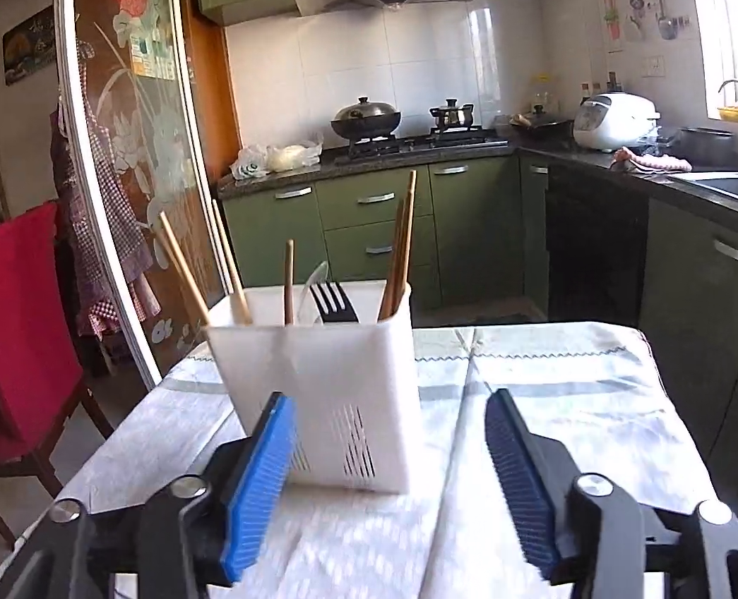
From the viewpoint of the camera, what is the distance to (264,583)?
0.839ft

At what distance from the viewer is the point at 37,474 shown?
2.861ft

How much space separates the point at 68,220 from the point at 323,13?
1.653m

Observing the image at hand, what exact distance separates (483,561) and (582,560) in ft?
0.780

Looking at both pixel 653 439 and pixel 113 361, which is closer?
pixel 653 439

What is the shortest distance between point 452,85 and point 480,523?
88.67 inches

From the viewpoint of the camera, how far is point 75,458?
4.681ft

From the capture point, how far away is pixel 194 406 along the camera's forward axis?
476 millimetres

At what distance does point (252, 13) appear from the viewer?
1775 millimetres

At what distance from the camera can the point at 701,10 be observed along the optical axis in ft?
3.076

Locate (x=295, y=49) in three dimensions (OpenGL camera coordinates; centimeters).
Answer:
(-39.3, 130.1, -198.5)

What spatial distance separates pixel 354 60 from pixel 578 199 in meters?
1.409

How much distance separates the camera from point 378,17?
1936mm

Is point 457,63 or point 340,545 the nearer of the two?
point 340,545

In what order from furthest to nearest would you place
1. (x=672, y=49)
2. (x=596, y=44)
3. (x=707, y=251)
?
(x=596, y=44) > (x=672, y=49) > (x=707, y=251)

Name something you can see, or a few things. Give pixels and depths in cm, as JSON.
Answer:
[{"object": "pale spoon", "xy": [305, 305], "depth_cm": 32.3}]

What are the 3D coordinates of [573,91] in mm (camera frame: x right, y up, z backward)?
(1001, 1033, -1807)

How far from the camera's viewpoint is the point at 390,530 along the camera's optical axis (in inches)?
11.38
